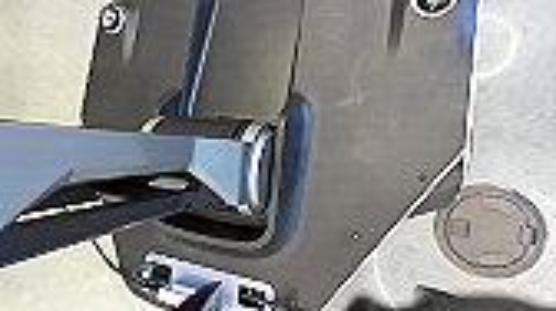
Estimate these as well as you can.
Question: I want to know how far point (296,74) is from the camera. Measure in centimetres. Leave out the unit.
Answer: 42.3

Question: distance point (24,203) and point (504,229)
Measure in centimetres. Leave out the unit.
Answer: 70.1

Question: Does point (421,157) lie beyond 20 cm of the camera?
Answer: yes

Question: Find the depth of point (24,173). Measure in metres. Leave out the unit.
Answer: 0.146

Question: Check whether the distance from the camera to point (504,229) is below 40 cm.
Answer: no

